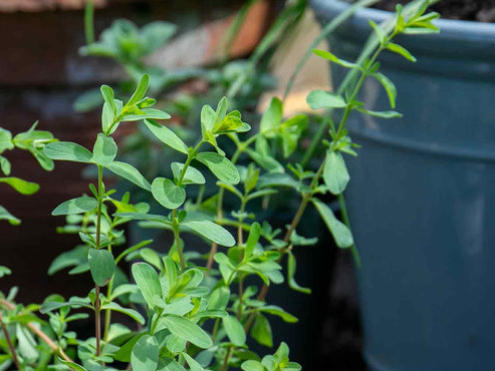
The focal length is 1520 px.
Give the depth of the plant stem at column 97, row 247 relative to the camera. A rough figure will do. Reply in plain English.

78 cm from the camera.

